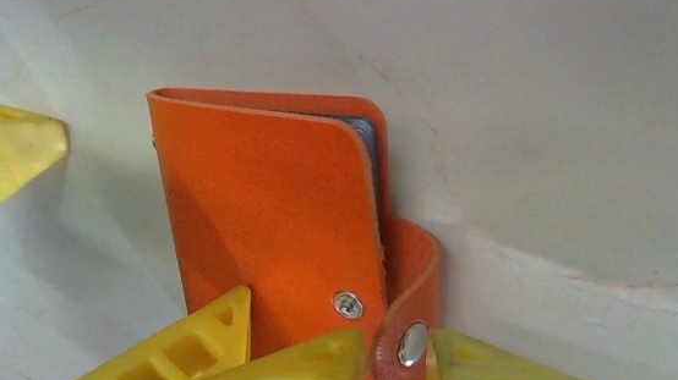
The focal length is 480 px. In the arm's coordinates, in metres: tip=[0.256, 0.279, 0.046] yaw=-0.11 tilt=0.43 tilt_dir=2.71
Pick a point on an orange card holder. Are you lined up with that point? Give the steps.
Orange card holder: at (271, 218)
Spot straight below the gripper: (418, 318)
Offset right in the image ≈ -0.043 m
Offset up in the image ≈ 0.013 m
Image right, in the arm's axes = (cos(yaw), sin(yaw)) = (cos(-0.11), sin(-0.11)) = (0.994, -0.110)
Image up, in the arm's axes = (-sin(yaw), cos(yaw)) = (0.110, 0.994)
Move = offset right × image right + offset up × image up = -0.043 × (0.994, -0.110) + 0.013 × (0.110, 0.994) = (-0.041, 0.018) m
Goal = tip + move = (0.256, 0.279) + (-0.041, 0.018) = (0.215, 0.297) m
Length of the move = √((-0.041)² + 0.018²) = 0.045 m
Lined up (within 0.02 m)? 0.045 ≥ 0.02, so no
